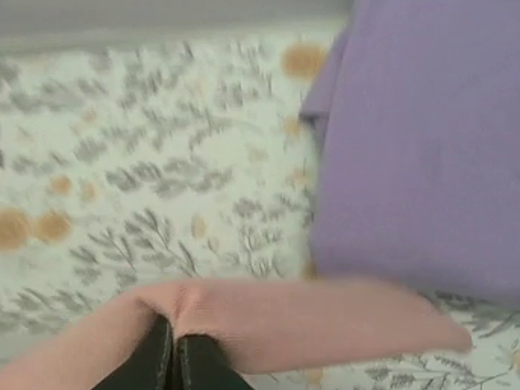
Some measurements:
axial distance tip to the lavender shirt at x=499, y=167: 22.6 cm
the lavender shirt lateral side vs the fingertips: right
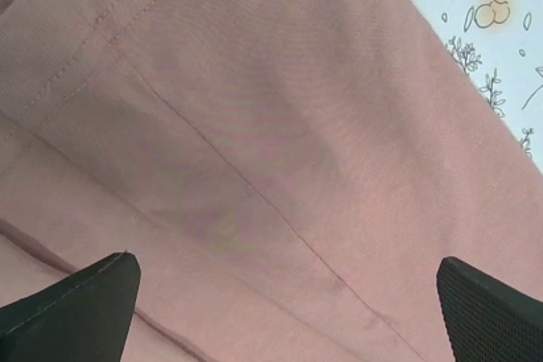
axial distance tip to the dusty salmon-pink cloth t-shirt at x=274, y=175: 4.7 cm
